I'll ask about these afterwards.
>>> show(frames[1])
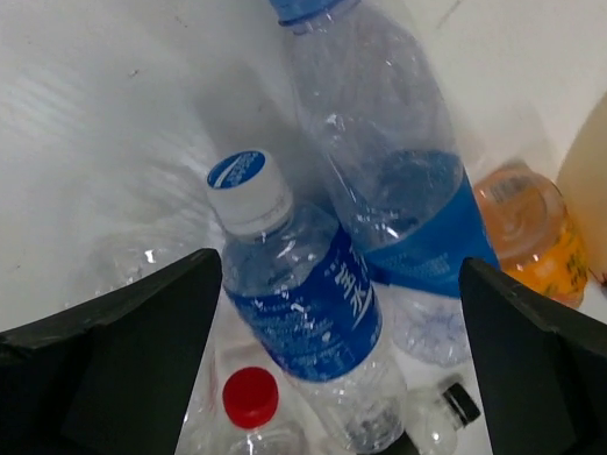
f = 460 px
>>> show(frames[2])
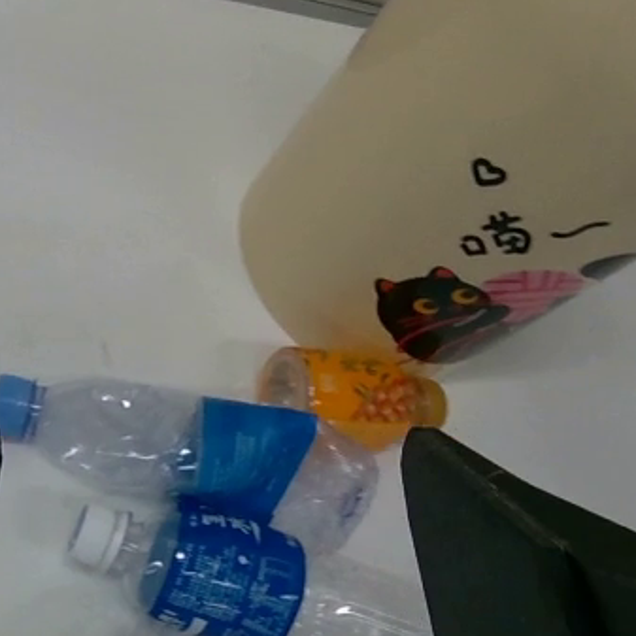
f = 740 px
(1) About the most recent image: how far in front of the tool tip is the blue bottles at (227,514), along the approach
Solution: In the gripper's forward direction, the gap from the tips to the blue bottles at (227,514) measures 99 millimetres.
